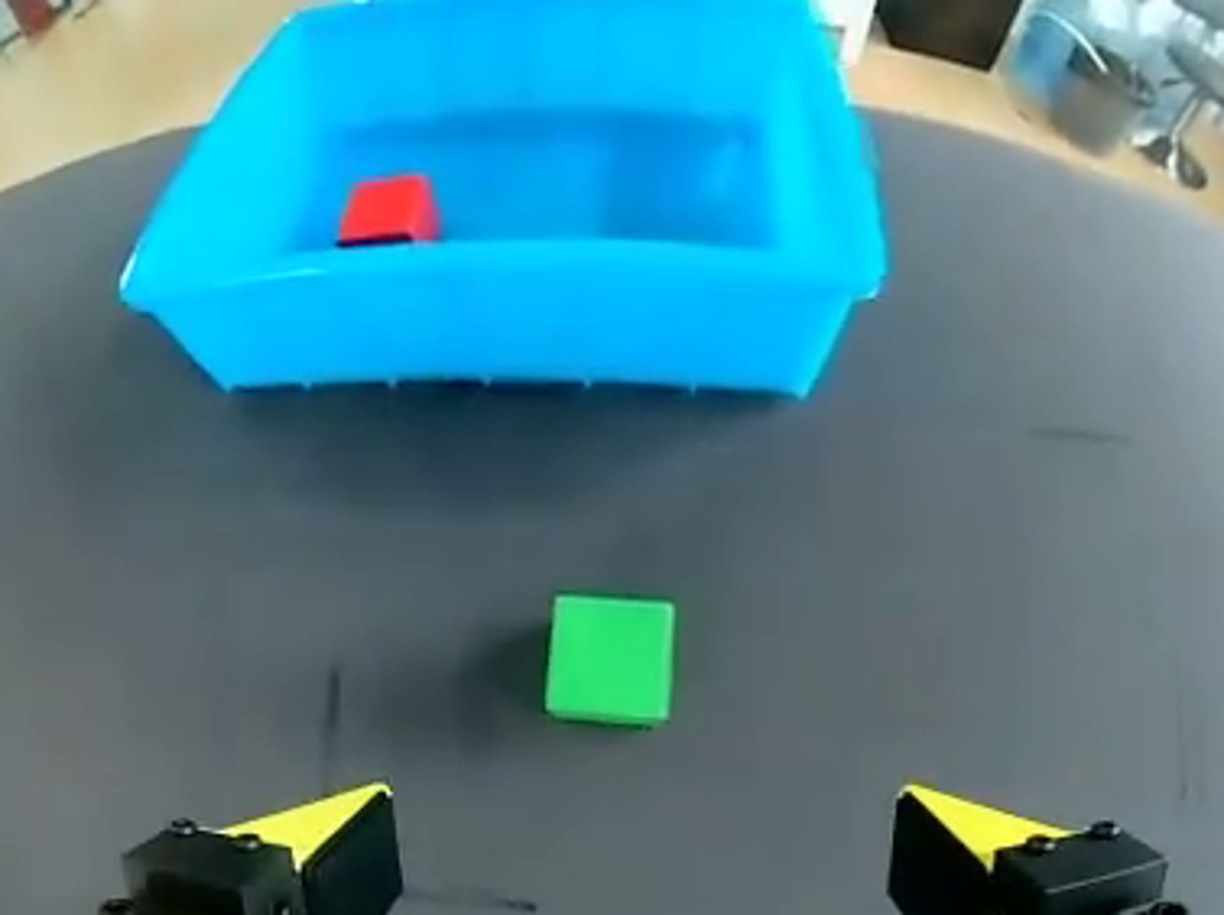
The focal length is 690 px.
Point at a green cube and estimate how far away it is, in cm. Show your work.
Pixel: (612, 657)
Edges: (546, 657), (672, 664)
Size in the image = √((672 − 546)² + (664 − 657)²) = 126 px
Physical size ≈ 3.2 cm
Depth = focal length × physical size / size in the image = 690 × 3.2 / 126 = 17.5 cm
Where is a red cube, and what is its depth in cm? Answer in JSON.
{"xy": [387, 209], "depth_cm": 20.7}
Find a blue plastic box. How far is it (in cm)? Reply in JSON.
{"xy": [514, 342], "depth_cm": 19.7}
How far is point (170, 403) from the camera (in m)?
0.212
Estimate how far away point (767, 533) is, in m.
0.212
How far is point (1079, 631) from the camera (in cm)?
20.9
